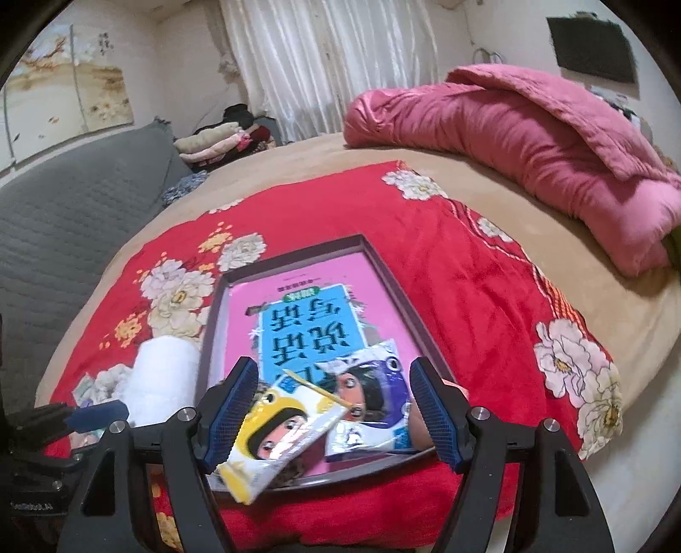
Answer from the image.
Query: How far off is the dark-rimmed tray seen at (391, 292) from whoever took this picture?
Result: Looks like 305 mm.
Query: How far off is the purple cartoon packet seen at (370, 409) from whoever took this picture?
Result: Looks like 185 mm.
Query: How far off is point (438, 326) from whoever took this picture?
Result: Looks like 254 mm.
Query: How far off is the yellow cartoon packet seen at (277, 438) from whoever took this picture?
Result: Looks like 163 mm.
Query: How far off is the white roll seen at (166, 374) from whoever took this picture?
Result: Looks like 200 mm.
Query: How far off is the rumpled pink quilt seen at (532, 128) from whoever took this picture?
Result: Looks like 360 mm.
